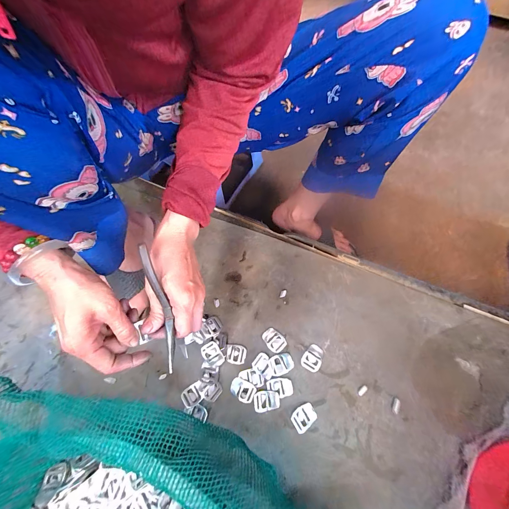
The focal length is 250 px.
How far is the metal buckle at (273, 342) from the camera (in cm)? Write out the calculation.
Endpoints: (264, 331), (283, 349)
Real size ≈ 4.4 cm
Size in pixels = sqrt((283 - 264)^2 + (349 - 331)^2) = 26 px
Distance from the camera = focal length * real size / size in pixels = 250 * 4.4 / 26 = 42.3 cm
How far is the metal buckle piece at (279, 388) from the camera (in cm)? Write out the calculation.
Endpoints: (267, 388), (293, 388)
Real size ≈ 4.1 cm
Size in pixels = 293 - 267 = 26 px
Distance from the camera = focal length * real size / size in pixels = 250 * 4.1 / 26 = 39.4 cm
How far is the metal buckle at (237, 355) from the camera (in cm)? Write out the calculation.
Endpoints: (226, 354), (246, 354)
Real size ≈ 3.4 cm
Size in pixels = 246 - 226 = 20 px
Distance from the camera = focal length * real size / size in pixels = 250 * 3.4 / 20 = 42.5 cm
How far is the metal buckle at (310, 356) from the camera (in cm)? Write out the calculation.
Endpoints: (319, 347), (306, 369)
Real size ≈ 4.2 cm
Size in pixels = sqrt((319 - 306)^2 + (369 - 347)^2) = 26 px
Distance from the camera = focal length * real size / size in pixels = 250 * 4.2 / 26 = 40.4 cm
